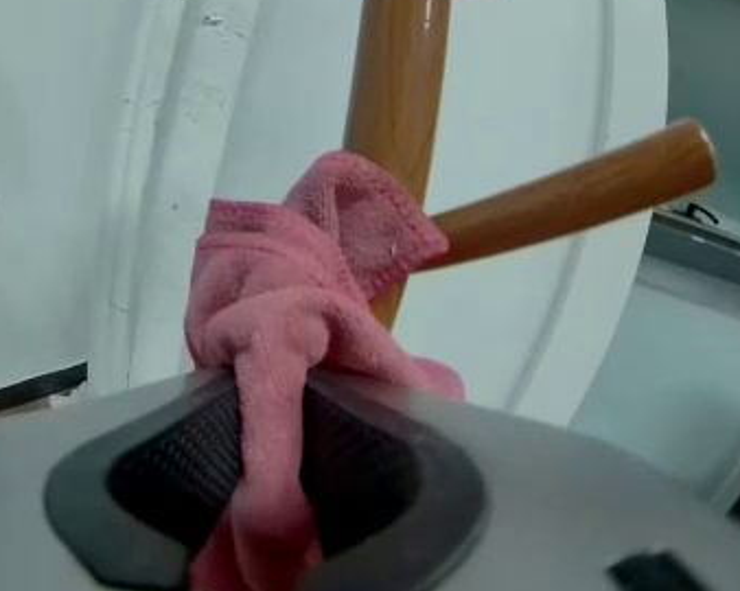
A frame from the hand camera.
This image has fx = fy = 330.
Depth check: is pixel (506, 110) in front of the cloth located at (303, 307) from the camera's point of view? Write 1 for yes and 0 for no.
0
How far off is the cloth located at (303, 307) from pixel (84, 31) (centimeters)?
83.2
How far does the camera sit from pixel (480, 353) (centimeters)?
52.9
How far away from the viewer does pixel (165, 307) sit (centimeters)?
42.7
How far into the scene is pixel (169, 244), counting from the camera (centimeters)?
38.9
